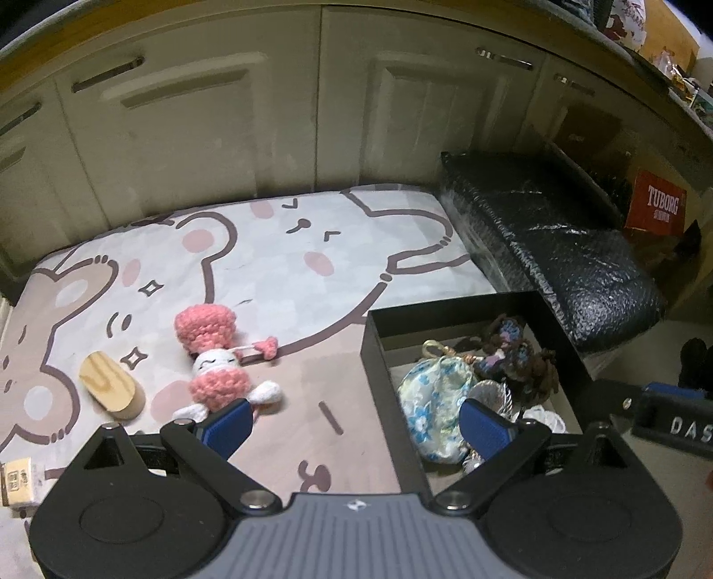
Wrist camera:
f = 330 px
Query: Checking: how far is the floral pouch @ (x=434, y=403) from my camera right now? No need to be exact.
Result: 27 cm
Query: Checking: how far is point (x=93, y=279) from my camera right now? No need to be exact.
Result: 36 cm
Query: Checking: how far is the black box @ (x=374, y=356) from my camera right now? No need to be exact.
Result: 28 cm
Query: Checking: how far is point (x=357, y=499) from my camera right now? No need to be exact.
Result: 6 cm
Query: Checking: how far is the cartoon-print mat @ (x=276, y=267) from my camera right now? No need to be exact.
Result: 39 cm
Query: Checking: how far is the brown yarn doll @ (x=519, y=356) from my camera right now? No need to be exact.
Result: 28 cm
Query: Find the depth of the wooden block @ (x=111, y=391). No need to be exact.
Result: 26 cm
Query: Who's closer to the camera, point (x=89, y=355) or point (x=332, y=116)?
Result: point (x=89, y=355)
